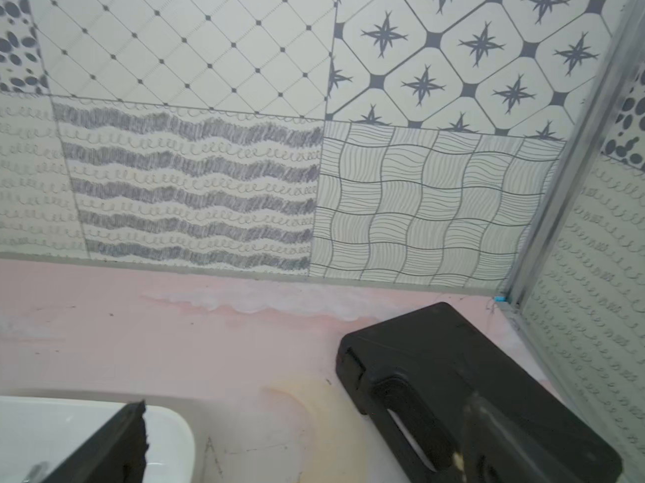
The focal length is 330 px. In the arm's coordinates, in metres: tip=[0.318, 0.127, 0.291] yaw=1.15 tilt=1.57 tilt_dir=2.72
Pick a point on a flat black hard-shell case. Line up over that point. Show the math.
Flat black hard-shell case: at (472, 373)
Where the gripper would land: below the picture
Error right in the picture ≈ 0.216 m
Error up in the picture ≈ 0.215 m
Picture right, in the arm's axes = (cos(yaw), sin(yaw)) = (cos(1.15), sin(1.15)) = (0.408, 0.913)
Picture up, in the arm's axes = (-sin(yaw), cos(yaw)) = (-0.913, 0.408)
Move = error right × picture right + error up × picture up = 0.216 × (0.408, 0.913) + 0.215 × (-0.913, 0.408) = (-0.108, 0.285) m
Goal = tip + move = (0.318, 0.127) + (-0.108, 0.285) = (0.210, 0.412) m
Distance to move = √((-0.108)² + 0.285²) = 0.305 m
Already lined up (within 0.02 m)? 0.305 ≥ 0.02, so no
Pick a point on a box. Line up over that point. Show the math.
Box: at (184, 430)
Where the gripper would land: below the picture
Error right in the picture ≈ -0.092 m
Error up in the picture ≈ 0.134 m
Picture right, in the arm's axes = (cos(yaw), sin(yaw)) = (cos(1.15), sin(1.15)) = (0.408, 0.913)
Picture up, in the arm's axes = (-sin(yaw), cos(yaw)) = (-0.913, 0.408)
Move = error right × picture right + error up × picture up = -0.092 × (0.408, 0.913) + 0.134 × (-0.913, 0.408) = (-0.160, -0.029) m
Goal = tip + move = (0.318, 0.127) + (-0.160, -0.029) = (0.158, 0.098) m
Distance to move = √((-0.160)² + (-0.029)²) = 0.163 m
Already lined up (within 0.02 m)? 0.163 ≥ 0.02, so no
